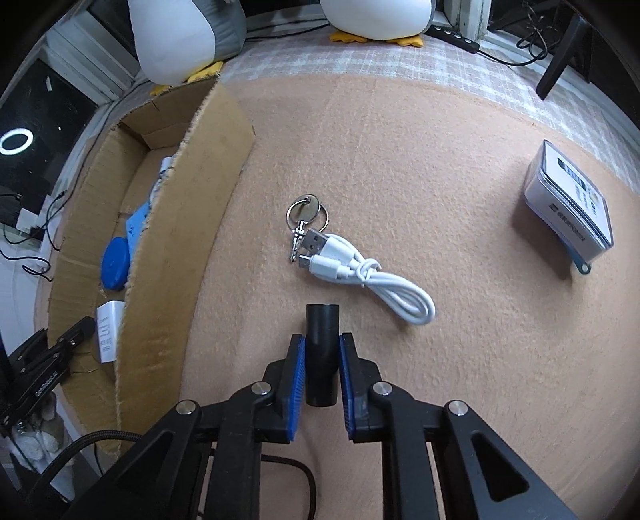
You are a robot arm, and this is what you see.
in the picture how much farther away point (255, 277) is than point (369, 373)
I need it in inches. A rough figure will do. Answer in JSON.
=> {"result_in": 2}
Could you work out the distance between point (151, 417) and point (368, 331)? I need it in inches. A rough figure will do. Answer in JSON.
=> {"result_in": 6}
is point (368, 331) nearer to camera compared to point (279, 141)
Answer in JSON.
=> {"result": true}
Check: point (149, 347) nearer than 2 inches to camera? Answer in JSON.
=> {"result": false}
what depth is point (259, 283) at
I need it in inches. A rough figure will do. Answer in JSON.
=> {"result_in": 6}
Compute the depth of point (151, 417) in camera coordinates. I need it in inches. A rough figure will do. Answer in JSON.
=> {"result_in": 4}
